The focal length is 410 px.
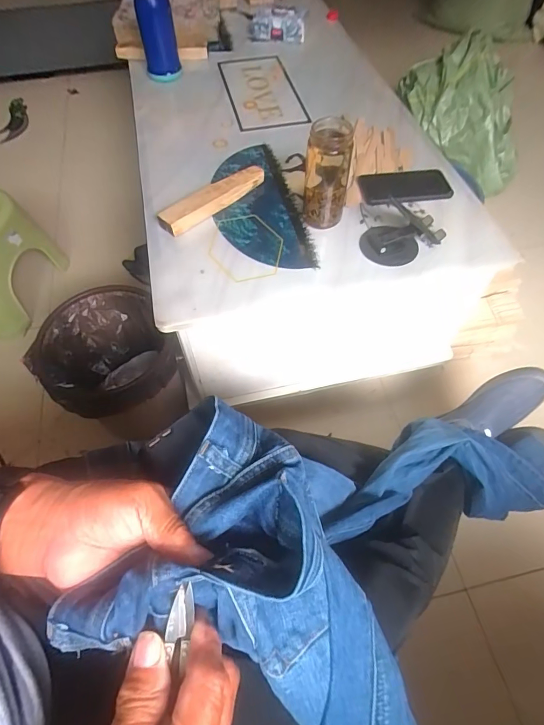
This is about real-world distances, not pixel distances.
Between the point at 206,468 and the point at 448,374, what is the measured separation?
854 millimetres

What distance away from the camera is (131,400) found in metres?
0.713

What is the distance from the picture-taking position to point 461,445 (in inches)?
23.27

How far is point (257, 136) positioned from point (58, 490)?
0.823 m

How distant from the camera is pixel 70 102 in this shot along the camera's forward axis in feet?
5.436

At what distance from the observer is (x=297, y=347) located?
2.524ft

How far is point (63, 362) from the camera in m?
0.791

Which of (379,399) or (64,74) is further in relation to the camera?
(64,74)

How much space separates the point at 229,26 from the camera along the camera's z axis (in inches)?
46.63

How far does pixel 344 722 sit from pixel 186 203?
708 millimetres

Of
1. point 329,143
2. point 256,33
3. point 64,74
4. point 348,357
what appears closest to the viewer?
point 329,143

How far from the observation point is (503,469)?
2.266 ft

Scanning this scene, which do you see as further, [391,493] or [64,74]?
[64,74]

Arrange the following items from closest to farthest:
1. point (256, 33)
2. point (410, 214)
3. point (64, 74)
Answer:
1. point (410, 214)
2. point (256, 33)
3. point (64, 74)

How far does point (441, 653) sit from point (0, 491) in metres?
0.795

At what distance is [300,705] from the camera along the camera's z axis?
298 mm

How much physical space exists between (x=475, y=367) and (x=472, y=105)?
77.6 cm

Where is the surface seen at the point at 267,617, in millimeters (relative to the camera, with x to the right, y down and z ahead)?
(-3, 185, 297)

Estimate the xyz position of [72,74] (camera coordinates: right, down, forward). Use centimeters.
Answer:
(-84.7, -122.4, 174.0)

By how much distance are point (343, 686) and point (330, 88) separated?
1087mm

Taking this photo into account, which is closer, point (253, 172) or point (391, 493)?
point (391, 493)

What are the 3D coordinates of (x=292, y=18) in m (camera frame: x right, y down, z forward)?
(0.053, -0.905, 1.078)

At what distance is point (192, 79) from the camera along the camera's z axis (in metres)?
1.011
